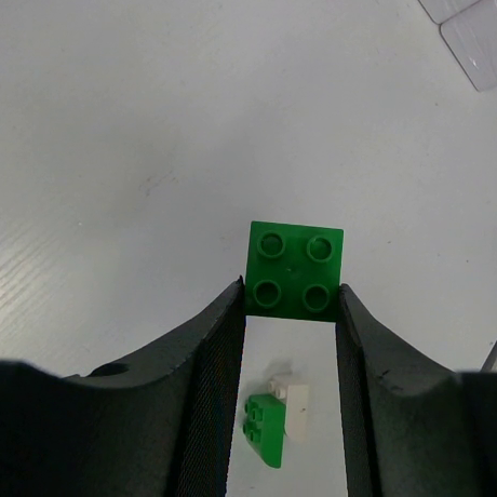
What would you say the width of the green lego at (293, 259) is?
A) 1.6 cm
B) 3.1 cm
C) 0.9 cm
B)

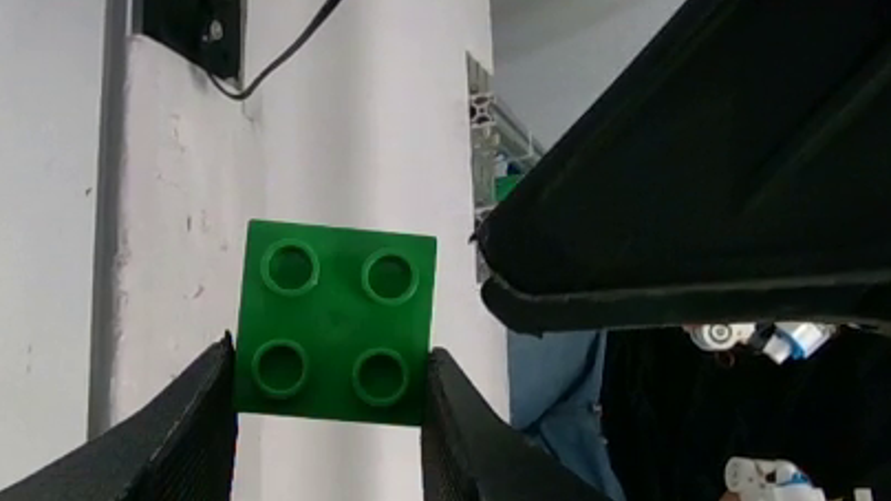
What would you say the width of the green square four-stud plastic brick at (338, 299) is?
3.0 cm

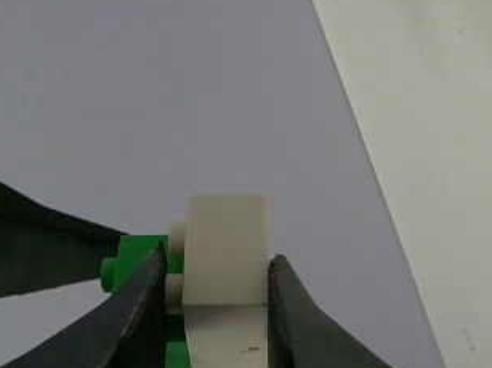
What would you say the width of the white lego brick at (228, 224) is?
1.9 cm

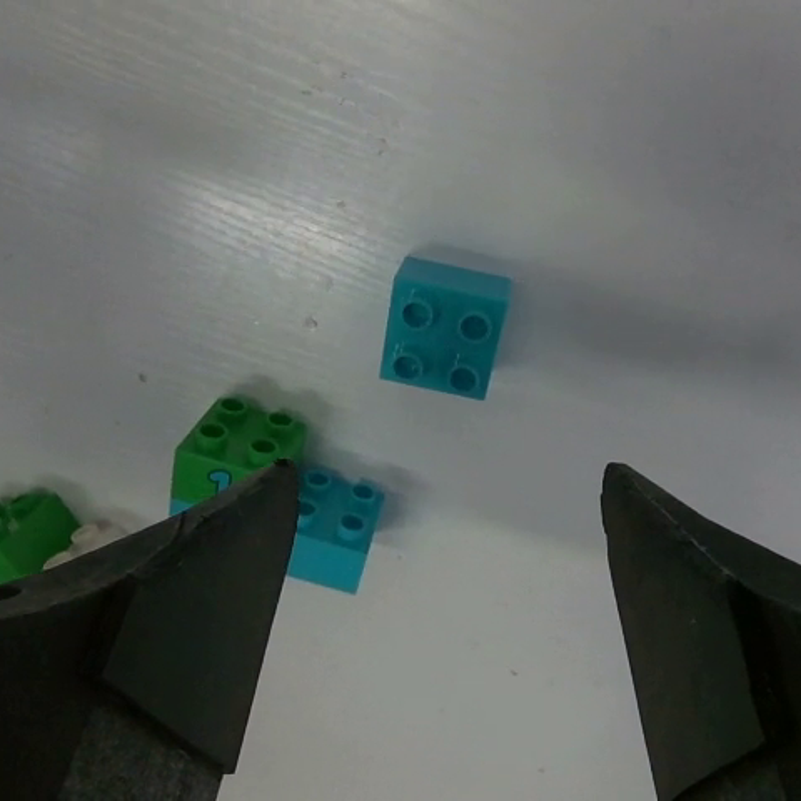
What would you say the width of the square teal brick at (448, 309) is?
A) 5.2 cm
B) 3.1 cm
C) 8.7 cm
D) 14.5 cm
B)

